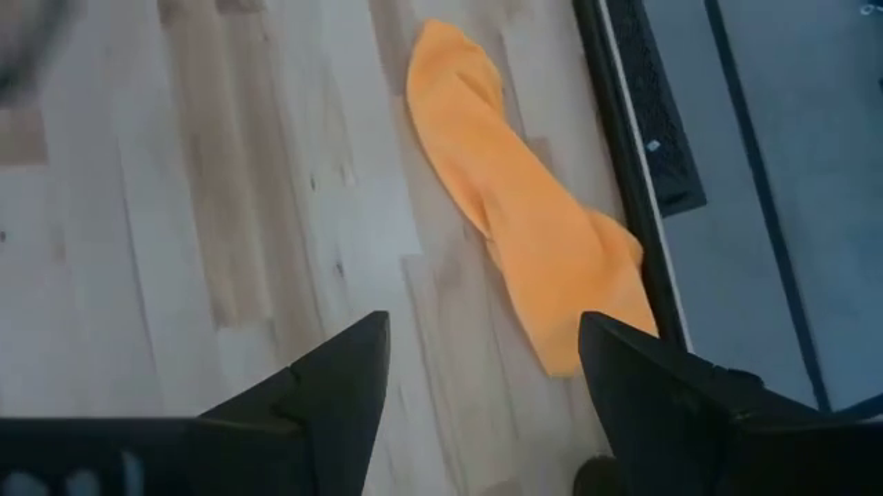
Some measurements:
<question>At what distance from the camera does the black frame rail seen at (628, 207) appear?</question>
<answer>46.7 cm</answer>
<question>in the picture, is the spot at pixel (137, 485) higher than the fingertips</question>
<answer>No</answer>
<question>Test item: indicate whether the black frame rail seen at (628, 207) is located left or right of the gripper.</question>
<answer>Right</answer>
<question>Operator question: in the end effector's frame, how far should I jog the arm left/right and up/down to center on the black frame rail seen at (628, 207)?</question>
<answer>18.2 cm right, then 6.5 cm down</answer>
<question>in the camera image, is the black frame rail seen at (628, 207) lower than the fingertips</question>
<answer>No</answer>
